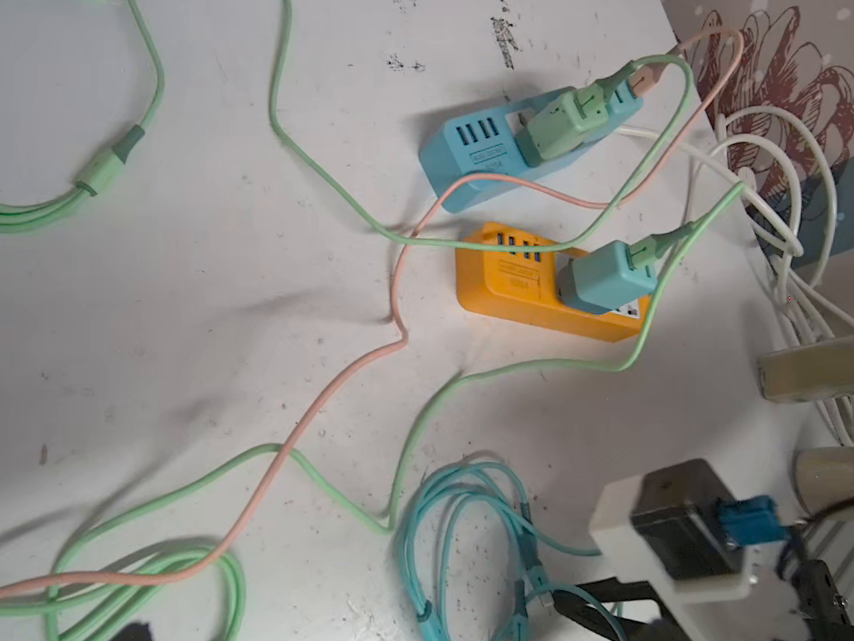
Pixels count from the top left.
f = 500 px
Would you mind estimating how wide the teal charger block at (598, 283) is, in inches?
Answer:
1.8 inches
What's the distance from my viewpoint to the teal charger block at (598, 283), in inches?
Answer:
12.4 inches
